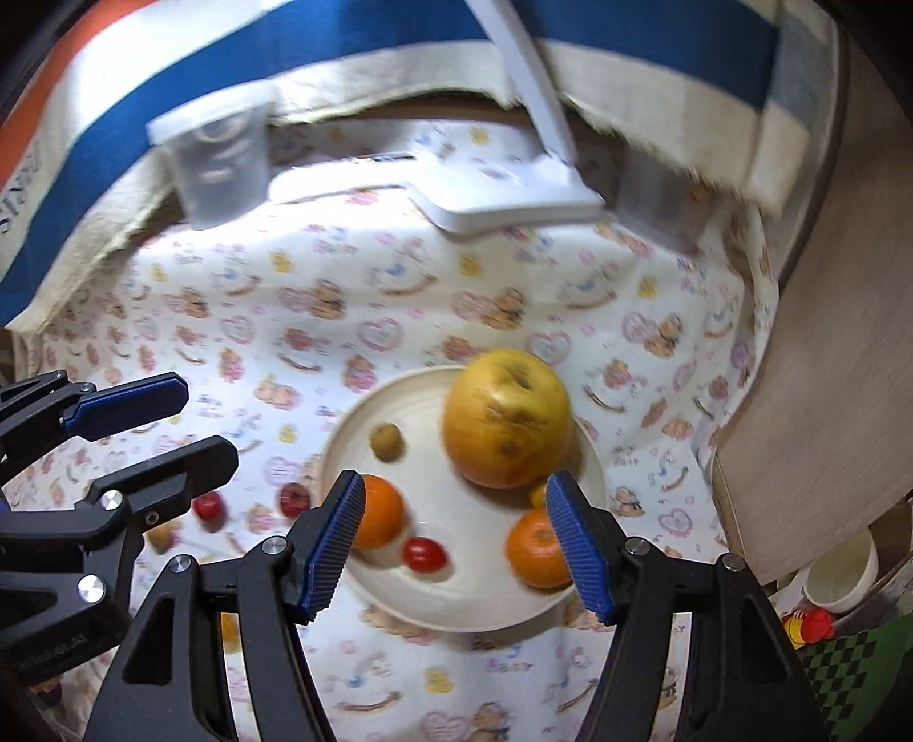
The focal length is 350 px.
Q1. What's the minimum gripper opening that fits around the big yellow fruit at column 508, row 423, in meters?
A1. approx. 0.08 meters

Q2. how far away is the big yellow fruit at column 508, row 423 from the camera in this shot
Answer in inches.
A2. approx. 8 inches

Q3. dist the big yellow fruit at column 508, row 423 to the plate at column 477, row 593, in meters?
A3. approx. 0.11 meters

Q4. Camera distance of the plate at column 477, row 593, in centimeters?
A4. approx. 19 centimeters

